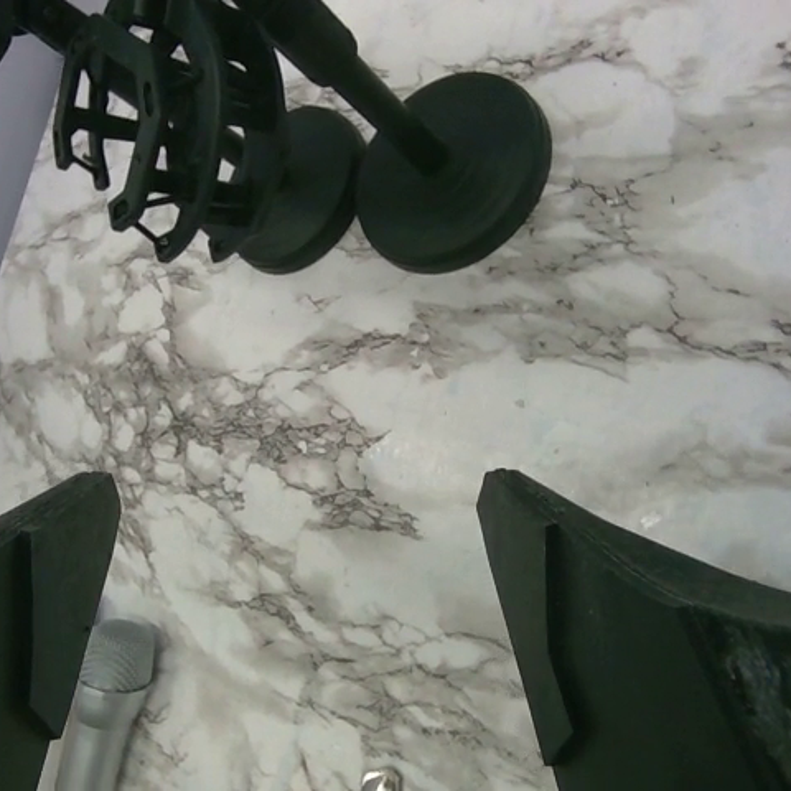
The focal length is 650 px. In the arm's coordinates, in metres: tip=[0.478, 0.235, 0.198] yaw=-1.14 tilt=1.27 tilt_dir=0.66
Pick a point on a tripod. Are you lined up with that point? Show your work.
Tripod: pixel (246, 172)
Spot straight below the gripper: (547, 542)
Error right in the picture: about -0.043 m
Error up in the picture: about 0.121 m
Picture right, in the arm's axes = (cos(yaw), sin(yaw)) = (cos(-1.14), sin(-1.14)) = (0.418, -0.909)
Picture up, in the arm's axes = (-sin(yaw), cos(yaw)) = (0.909, 0.418)
Move = error right * picture right + error up * picture up = -0.043 * (0.418, -0.909) + 0.121 * (0.909, 0.418) = (0.092, 0.090) m
Target = tip + move = (0.478, 0.235) + (0.092, 0.090) = (0.570, 0.325) m
Distance to move = sqrt(0.092^2 + 0.090^2) = 0.129 m
Lined up (within 0.02 m)? 0.129 >= 0.02, so no
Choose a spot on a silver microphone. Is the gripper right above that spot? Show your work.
Silver microphone: pixel (122, 646)
Spot straight below the gripper: (547, 542)
Error right in the picture: about -0.253 m
Error up in the picture: about -0.047 m
Picture right, in the arm's axes = (cos(yaw), sin(yaw)) = (cos(-1.14), sin(-1.14)) = (0.418, -0.909)
Picture up, in the arm's axes = (-sin(yaw), cos(yaw)) = (0.909, 0.418)
Move = error right * picture right + error up * picture up = -0.253 * (0.418, -0.909) + (-0.047) * (0.909, 0.418) = (-0.148, 0.210) m
Target = tip + move = (0.478, 0.235) + (-0.148, 0.210) = (0.330, 0.445) m
Distance to move = sqrt((-0.148)^2 + 0.210^2) = 0.257 m
Lined up (within 0.02 m)? 0.257 >= 0.02, so no
